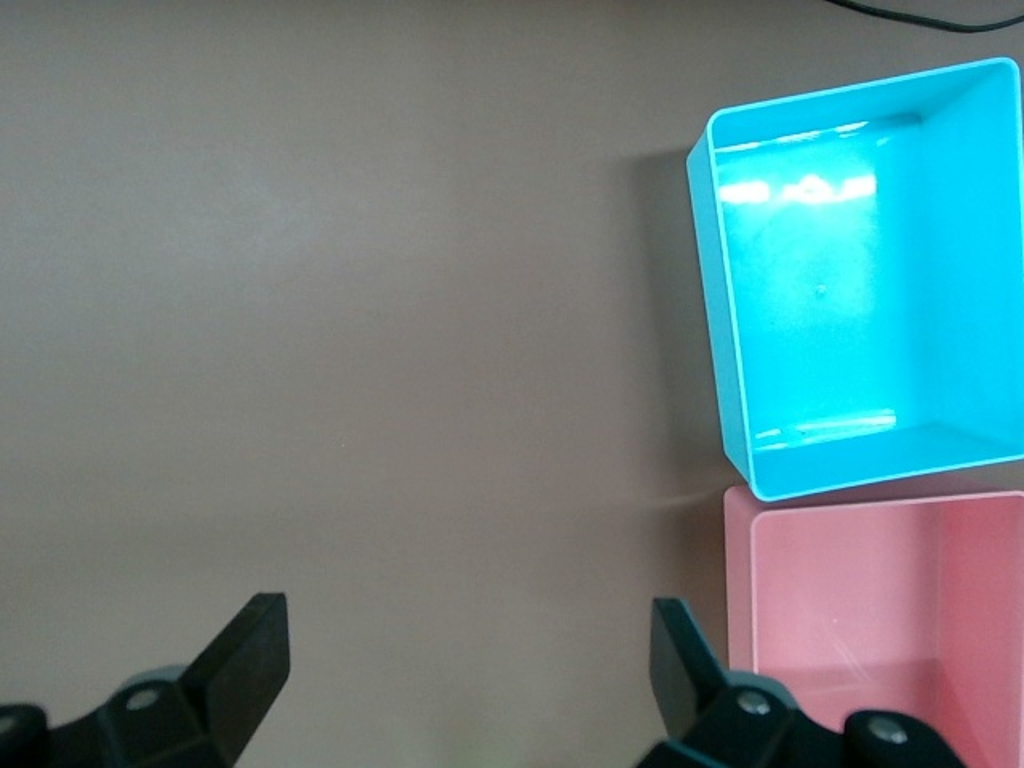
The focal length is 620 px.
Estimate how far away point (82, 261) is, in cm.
59.1
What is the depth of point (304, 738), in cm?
65.9
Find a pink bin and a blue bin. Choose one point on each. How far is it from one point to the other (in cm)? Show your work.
Pink bin: pixel (876, 604), depth ≈ 62.9 cm
Blue bin: pixel (858, 207), depth ≈ 57.6 cm
Offset across the image ≈ 39.4 cm
Depth offset = 62.9 − 57.6 = 5.3 cm
Distance = √(offset across the image² + depth offset²) = √(39.4² + 5.3²) = 39.8 cm
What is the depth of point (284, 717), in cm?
65.5
